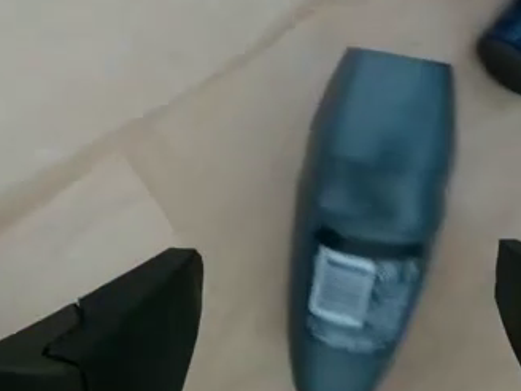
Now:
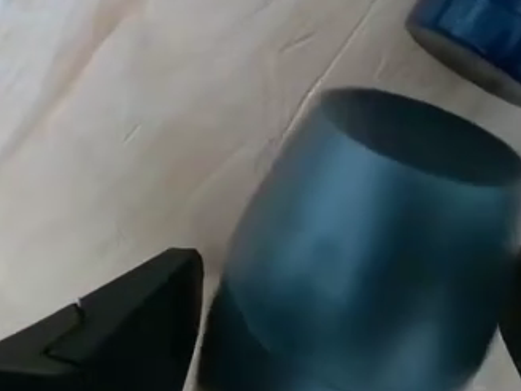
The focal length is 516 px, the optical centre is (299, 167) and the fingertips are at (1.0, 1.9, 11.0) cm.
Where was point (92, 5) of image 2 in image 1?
[297, 3]
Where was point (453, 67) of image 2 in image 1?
[496, 73]
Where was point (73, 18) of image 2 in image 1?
[286, 6]
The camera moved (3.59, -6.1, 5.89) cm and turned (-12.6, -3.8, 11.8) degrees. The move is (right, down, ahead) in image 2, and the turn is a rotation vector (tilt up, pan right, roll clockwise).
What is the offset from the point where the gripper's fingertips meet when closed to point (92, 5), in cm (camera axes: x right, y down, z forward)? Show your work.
Same point in image 1: (297, 3)
Lens distortion: small
Without the rotation = (297, 3) rotated by (12.6, 3.8, -11.8) degrees = (283, -132)
Parallax in x = 283 - 92 = 191 px
Pixels from centre = 283 - 299 = -16 px
Depth = (focal length * move right - pixels from centre * move ahead) / parallax = (516 * 3.59 - (-16) * 5.89) / 191 = (1852.44 - (-94.24)) / 191 = 1946.68 / 191 = 10.2 cm
Right of the camera = (x - centre x) * depth / focal length = (92 - 299) * 10.2 / 516 = -4.1 cm
Down from the camera = (y - centre y) * depth / focal length = (5 - 167) * 10.2 / 516 = -3.2 cm
Offset = (right, down, depth) - fingertips = (-4.1, -3.2, 10.2) - (1.0, 1.9, 11.0) = (-5.1, -5.1, -0.8) cm
Between the fingers? no
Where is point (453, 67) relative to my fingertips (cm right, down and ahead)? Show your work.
Same point in image 1: (496, 73)
Lens distortion: small
Without the rotation = (496, 73) rotated by (12.6, 3.8, -11.8) degrees = (515, -103)
Parallax in y = -103 - 67 = -170 px
Pixels from centre = -103 - 167 = -270 px
Depth = (focal length * move down - pixels from centre * move ahead) / parallax = (516 * (-6.1) - (-270) * 5.89) / (-170) = (-3147.6 - (-1590.3)) / (-170) = -1557.3 / (-170) = 9.2 cm
Right of the camera = (x - centre x) * depth / focal length = (453 - 299) * 9.2 / 516 = 2.7 cm
Down from the camera = (y - centre y) * depth / focal length = (67 - 167) * 9.2 / 516 = -1.8 cm
Offset = (right, down, depth) - fingertips = (2.7, -1.8, 9.2) - (1.0, 1.9, 11.0) = (1.7, -3.7, -1.8) cm
Between the fingers? no
